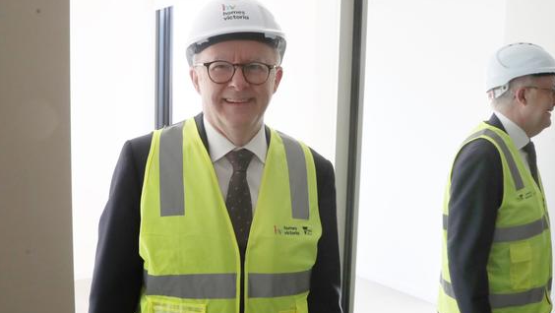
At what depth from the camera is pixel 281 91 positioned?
2.66 meters

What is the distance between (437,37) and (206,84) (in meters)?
2.16

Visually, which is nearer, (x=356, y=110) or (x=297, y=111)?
(x=356, y=110)

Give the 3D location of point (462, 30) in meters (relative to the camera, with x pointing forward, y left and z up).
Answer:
(2.61, -1.07, 0.73)

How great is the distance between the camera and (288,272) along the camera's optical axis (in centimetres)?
104

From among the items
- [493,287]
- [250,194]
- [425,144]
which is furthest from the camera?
[425,144]

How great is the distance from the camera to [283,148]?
45.9 inches

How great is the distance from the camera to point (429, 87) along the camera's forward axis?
284 cm

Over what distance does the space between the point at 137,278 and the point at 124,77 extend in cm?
234

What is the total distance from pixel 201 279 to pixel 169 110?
228 centimetres

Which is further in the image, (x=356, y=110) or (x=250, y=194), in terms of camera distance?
(x=356, y=110)

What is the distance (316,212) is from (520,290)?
2.68 ft

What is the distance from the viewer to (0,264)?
1.84 ft

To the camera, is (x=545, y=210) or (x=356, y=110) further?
(x=356, y=110)

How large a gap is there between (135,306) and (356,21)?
51.7 inches

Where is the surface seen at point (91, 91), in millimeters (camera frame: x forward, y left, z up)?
(3072, 1224, 430)

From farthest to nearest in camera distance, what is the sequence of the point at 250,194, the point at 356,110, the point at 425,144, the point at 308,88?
the point at 425,144 → the point at 308,88 → the point at 356,110 → the point at 250,194

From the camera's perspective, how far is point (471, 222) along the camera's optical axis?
139 cm

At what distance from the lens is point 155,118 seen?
3.15 meters

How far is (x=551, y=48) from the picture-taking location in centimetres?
178

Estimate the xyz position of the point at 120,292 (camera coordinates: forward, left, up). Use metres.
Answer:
(1.00, 0.34, -0.29)

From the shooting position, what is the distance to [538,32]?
1.83 m

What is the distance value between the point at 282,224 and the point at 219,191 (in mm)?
164
